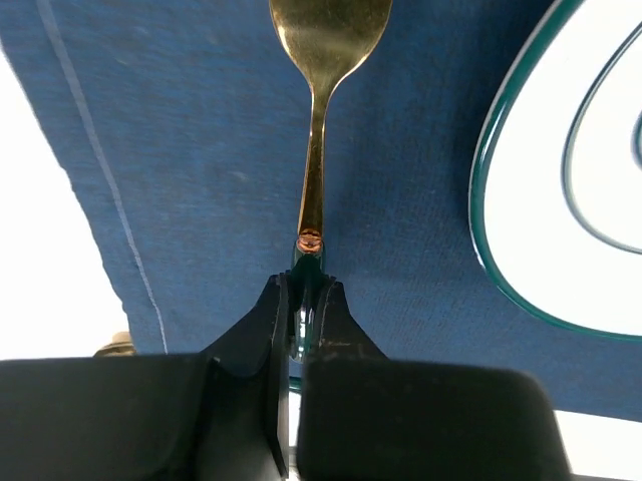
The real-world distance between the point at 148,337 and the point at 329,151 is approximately 17 cm.
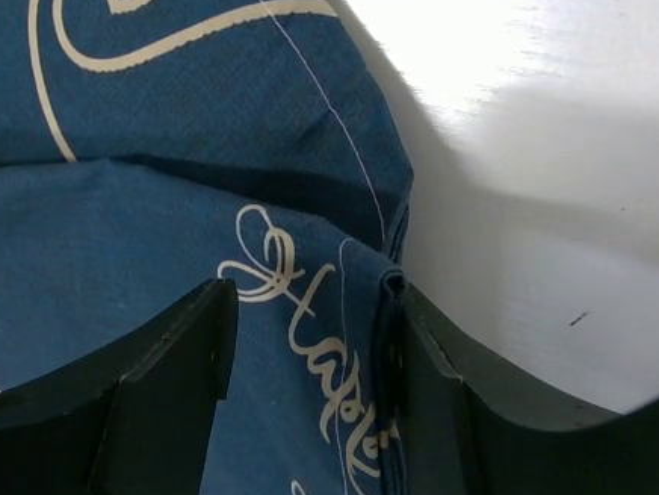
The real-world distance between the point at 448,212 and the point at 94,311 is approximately 14 cm.
